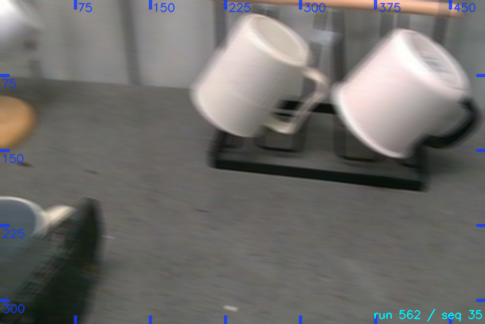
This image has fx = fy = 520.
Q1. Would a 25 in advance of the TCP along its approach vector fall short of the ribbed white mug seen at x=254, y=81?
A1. No

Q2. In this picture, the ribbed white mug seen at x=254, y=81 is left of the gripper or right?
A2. Left

